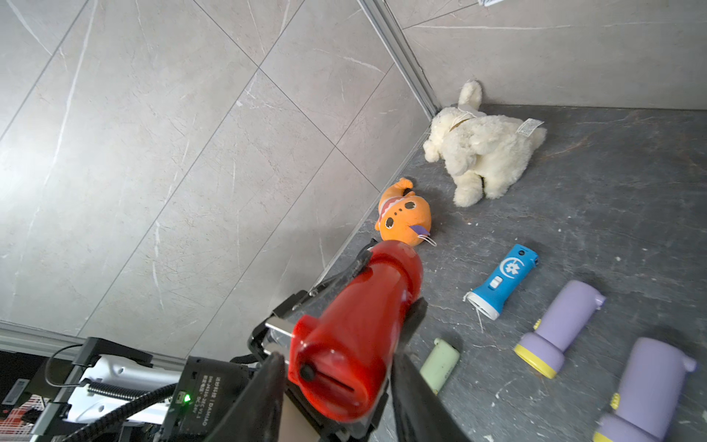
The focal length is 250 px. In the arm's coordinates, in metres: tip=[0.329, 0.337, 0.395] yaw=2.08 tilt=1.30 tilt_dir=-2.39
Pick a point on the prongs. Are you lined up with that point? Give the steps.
Prongs: pixel (279, 326)
Where the gripper would land if it went straight down: (342, 362)
Error right in the picture: about -0.059 m
Error up in the picture: about 0.030 m
Picture right, in the arm's axes = (cos(yaw), sin(yaw)) = (cos(2.08), sin(2.08)) = (-0.487, 0.873)
Picture up, in the arm's axes = (-sin(yaw), cos(yaw)) = (-0.873, -0.487)
Move = error right * picture right + error up * picture up = -0.059 * (-0.487, 0.873) + 0.030 * (-0.873, -0.487) = (0.003, -0.066) m
Goal = tip + move = (0.329, 0.337) + (0.003, -0.066) = (0.332, 0.271) m
Length of the move = sqrt(0.003^2 + (-0.066)^2) = 0.066 m
Lined up (within 0.02 m)? 0.066 >= 0.02, so no
